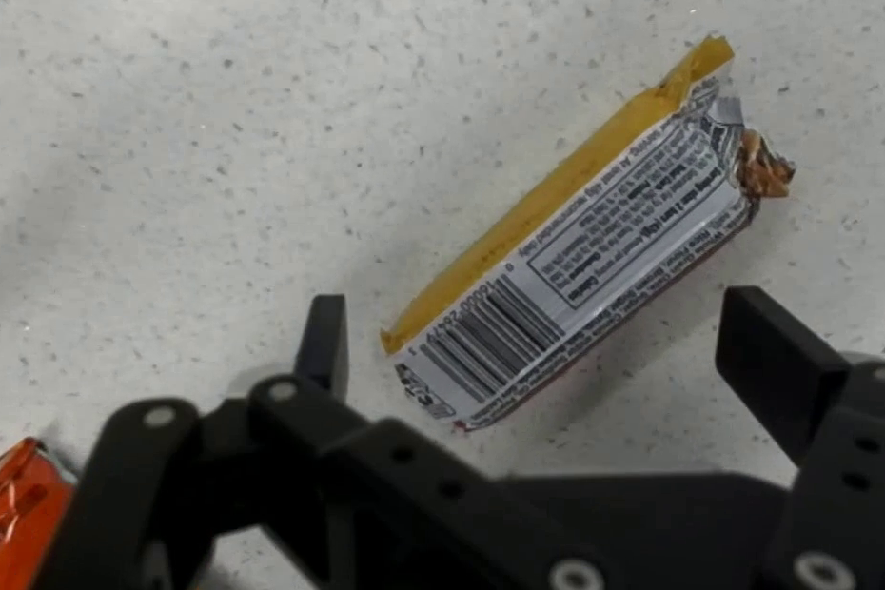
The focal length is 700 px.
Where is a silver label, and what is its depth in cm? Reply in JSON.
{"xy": [579, 239], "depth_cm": 17.9}
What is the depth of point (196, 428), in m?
0.109
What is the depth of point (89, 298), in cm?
21.7
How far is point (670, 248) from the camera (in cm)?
17.6
